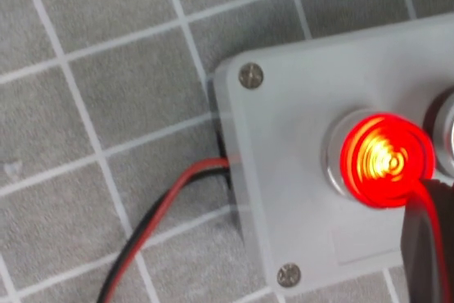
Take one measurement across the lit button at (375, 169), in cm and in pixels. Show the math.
Actual span ≈ 2.4 cm
Opposite edges: (352, 194), (416, 126)
Apparent span = √((416 - 352)² + (194 - 126)²) = 93 px
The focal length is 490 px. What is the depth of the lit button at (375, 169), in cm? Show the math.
Depth = focal length × actual span / apparent span = 490 × 2.4 / 93 = 12.6 cm
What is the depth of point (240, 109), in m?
0.14
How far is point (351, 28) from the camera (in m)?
0.21
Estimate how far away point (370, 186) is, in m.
0.13
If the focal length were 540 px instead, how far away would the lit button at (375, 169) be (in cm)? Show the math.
Depth = focal length × actual span / apparent span = 540 × 2.4 / 93 = 13.9 cm
